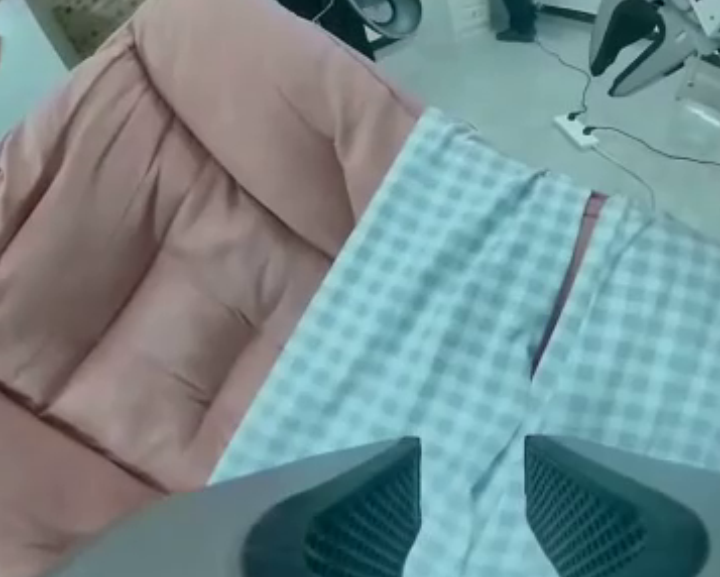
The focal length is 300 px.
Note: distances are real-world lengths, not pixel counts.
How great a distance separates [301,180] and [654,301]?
13.26 inches

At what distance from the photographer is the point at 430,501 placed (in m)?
0.180

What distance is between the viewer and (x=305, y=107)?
27.6 cm

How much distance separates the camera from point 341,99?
0.880 feet

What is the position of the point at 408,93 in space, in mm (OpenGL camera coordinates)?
(36, 189, -267)

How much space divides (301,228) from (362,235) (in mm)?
127

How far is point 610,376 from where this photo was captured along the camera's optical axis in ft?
0.477

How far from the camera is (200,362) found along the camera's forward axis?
35.9 cm

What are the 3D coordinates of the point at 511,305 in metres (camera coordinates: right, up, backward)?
(0.107, -0.013, -0.200)

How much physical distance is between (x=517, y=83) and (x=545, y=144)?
612 mm

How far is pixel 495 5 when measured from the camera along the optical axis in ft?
5.608

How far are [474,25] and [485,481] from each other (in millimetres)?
2796

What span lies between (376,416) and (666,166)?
54.58 inches

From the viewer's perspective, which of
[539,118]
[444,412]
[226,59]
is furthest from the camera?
[539,118]

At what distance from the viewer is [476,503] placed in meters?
0.162

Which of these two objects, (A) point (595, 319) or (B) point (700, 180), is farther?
(B) point (700, 180)

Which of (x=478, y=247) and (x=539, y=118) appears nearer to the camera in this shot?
(x=478, y=247)

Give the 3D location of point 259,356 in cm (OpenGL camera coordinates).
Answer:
(-12.6, -8.2, -38.7)

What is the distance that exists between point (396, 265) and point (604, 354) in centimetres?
16.8

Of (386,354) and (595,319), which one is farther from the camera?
(386,354)

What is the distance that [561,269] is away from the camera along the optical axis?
18.6 cm

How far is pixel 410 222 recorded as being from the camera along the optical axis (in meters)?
0.249

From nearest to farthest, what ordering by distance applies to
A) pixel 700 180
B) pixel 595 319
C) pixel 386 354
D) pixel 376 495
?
pixel 376 495 < pixel 595 319 < pixel 386 354 < pixel 700 180
